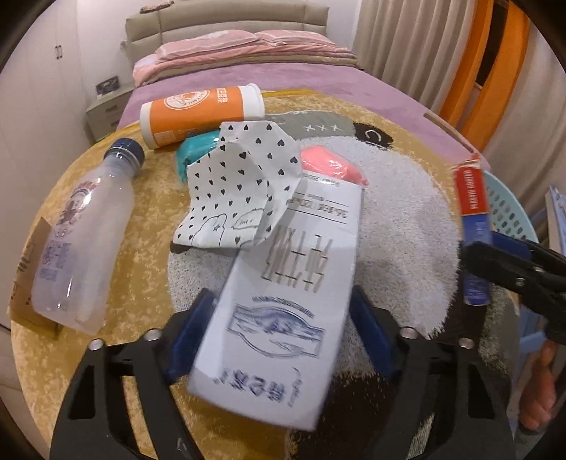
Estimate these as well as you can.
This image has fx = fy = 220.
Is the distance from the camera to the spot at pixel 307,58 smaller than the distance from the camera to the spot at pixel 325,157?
no
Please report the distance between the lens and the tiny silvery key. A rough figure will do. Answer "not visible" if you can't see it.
not visible
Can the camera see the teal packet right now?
yes
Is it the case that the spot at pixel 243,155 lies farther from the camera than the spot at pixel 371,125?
no
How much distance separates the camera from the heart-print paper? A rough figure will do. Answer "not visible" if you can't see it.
about 4 inches
